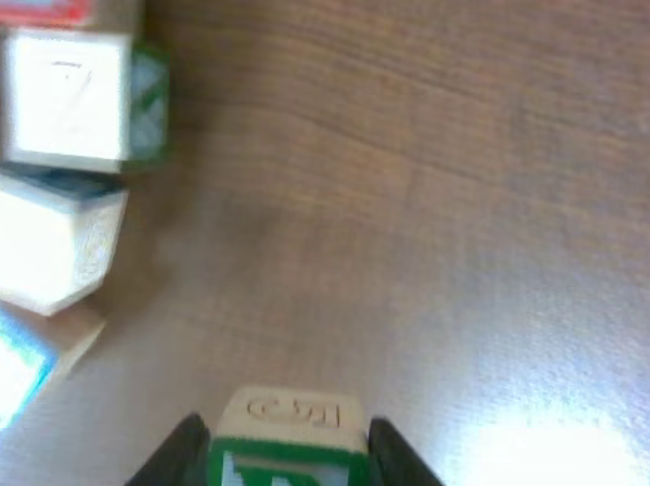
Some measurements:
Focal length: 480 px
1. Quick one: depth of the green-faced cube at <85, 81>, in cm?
It's 11.1 cm away.
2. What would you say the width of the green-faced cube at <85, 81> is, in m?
I'd say 0.039 m.
